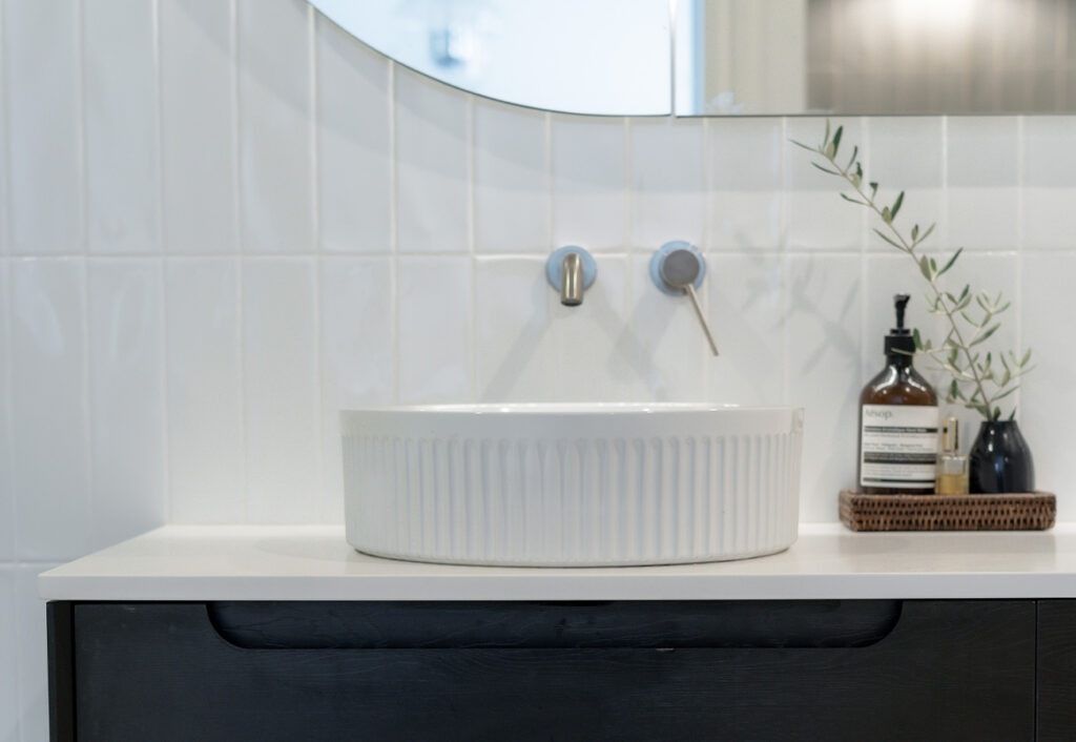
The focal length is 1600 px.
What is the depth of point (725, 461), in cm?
136.5
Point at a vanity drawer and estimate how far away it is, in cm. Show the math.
Pixel: (562, 672)
Edge pixels: (78, 672), (1033, 672)
Span in pixels = 1033 - 78 = 955 px
Actual span ~ 79.2 cm
Depth = focal length * actual span / span in pixels = 1600 * 79.2 / 955 = 132.7 cm
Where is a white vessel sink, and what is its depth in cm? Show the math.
Pixel: (571, 481)
Edge pixels: (345, 485), (797, 481)
Span in pixels = sqrt((797 - 345)**2 + (485 - 481)**2) = 452 px
Actual span ~ 38.2 cm
Depth = focal length * actual span / span in pixels = 1600 * 38.2 / 452 = 135.2 cm
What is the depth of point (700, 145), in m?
1.638
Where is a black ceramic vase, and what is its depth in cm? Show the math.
Pixel: (999, 460)
Edge pixels: (994, 420), (1004, 491)
Span in pixels = sqrt((1004 - 994)**2 + (491 - 420)**2) = 72 px
Actual span ~ 7.1 cm
Depth = focal length * actual span / span in pixels = 1600 * 7.1 / 72 = 157.8 cm
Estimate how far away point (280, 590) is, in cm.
132.6
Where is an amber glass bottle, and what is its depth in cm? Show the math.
Pixel: (897, 421)
Edge pixels: (895, 492), (902, 294)
Span in pixels = sqrt((902 - 895)**2 + (492 - 294)**2) = 198 px
Actual span ~ 19.5 cm
Depth = focal length * actual span / span in pixels = 1600 * 19.5 / 198 = 157.6 cm
